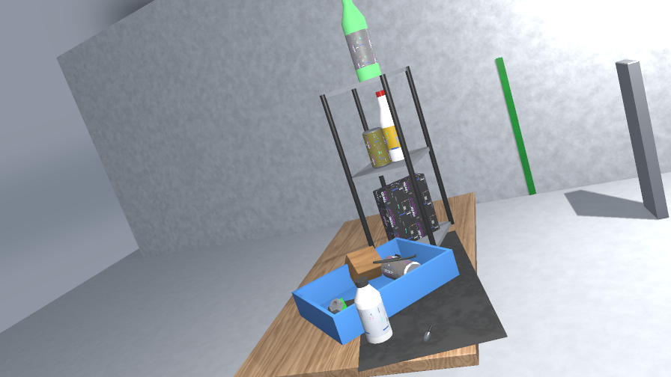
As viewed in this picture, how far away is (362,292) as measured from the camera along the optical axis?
3.471 ft

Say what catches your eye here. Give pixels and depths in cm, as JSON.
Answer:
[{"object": "bottle", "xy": [389, 128], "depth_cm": 150.5}, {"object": "box", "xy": [405, 209], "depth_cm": 155.1}, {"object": "can", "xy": [377, 147], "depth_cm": 149.7}, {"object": "block", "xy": [364, 264], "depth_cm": 136.5}]

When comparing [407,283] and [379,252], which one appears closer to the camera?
[407,283]

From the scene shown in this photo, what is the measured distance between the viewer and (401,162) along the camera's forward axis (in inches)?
58.23

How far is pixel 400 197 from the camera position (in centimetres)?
154.1

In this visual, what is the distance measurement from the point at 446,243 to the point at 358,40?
0.697 meters

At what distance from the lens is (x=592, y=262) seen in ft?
7.528

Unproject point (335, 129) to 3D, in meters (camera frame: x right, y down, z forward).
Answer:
(-0.001, -0.186, 1.464)

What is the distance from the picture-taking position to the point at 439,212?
5.973ft

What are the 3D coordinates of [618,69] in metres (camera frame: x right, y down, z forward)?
(1.506, -0.631, 2.495)

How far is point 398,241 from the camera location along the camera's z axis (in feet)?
4.803

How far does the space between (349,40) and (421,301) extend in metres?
0.817

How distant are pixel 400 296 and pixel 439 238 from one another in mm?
401

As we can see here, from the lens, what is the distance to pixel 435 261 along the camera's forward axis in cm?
122.7

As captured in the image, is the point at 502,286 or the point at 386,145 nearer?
the point at 386,145

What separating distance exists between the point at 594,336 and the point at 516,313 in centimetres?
35.5

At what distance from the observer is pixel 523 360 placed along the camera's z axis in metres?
1.777

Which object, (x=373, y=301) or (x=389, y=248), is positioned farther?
(x=389, y=248)
